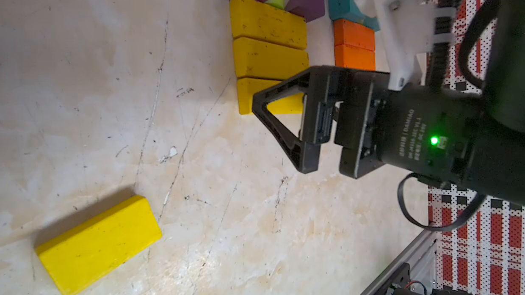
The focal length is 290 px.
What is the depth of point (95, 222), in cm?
17.0
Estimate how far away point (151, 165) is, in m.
0.203
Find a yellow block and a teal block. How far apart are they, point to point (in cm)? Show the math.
Yellow block: pixel (79, 256), depth: about 16.3 cm
Teal block: pixel (342, 5), depth: about 34.3 cm
Offset across the image: about 29.5 cm
Depth offset = 34.3 - 16.3 = 18.0 cm
Straight-line distance = sqrt(offset across the image^2 + depth offset^2) = sqrt(29.5^2 + 18.0^2) = 34.6 cm
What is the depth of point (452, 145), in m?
0.174
